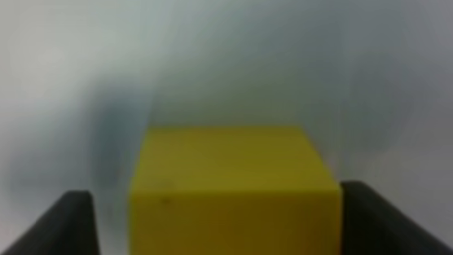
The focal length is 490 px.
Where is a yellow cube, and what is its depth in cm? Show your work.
Location: (233, 203)
Endpoints: (130, 204), (340, 204)
Size in pixels = 340 − 130 = 210 px
Physical size ≈ 3.8 cm
Depth = focal length × physical size ÷ size in pixels = 490 × 3.8 ÷ 210 = 8.9 cm
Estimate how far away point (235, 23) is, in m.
0.12
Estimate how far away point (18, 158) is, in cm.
12.7
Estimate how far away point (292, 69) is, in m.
0.12
